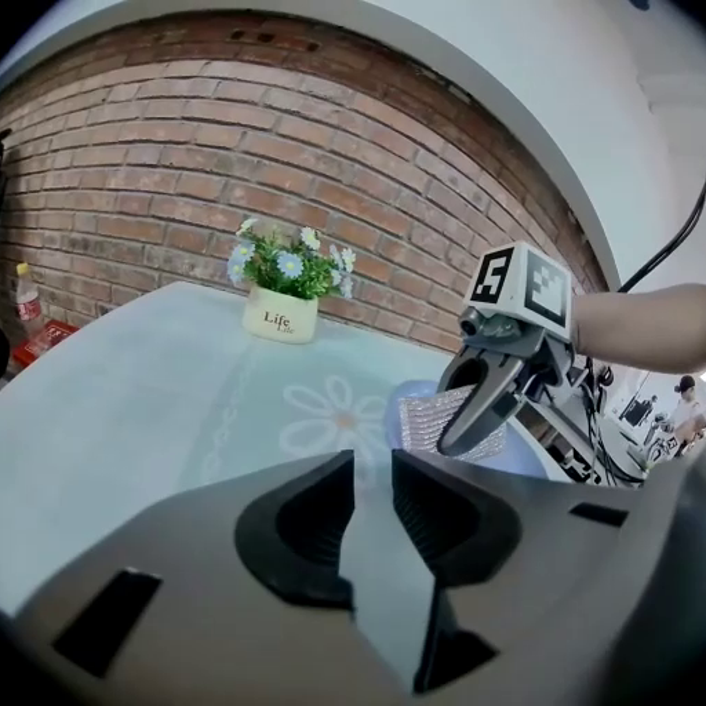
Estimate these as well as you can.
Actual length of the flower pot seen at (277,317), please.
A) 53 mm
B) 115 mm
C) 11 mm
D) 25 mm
B)

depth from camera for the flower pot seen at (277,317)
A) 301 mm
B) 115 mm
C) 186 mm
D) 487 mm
A)

